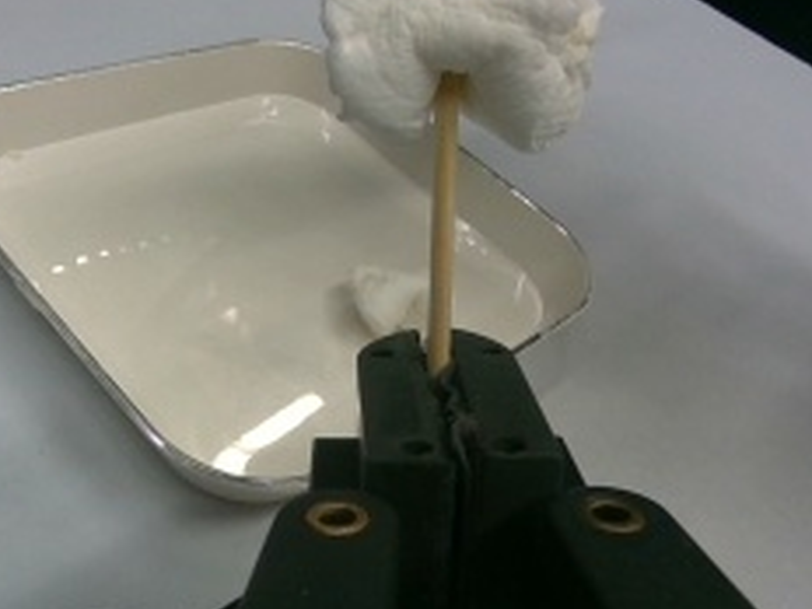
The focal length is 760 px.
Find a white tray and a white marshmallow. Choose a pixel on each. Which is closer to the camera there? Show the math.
White tray: pixel (169, 187), depth ~ 23.0 cm
White marshmallow: pixel (498, 26), depth ~ 10.3 cm
Comparison: 10.3 < 23.0
Closer: white marshmallow
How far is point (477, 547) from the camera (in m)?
0.08
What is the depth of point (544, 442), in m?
0.08
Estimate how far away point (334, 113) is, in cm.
27.6
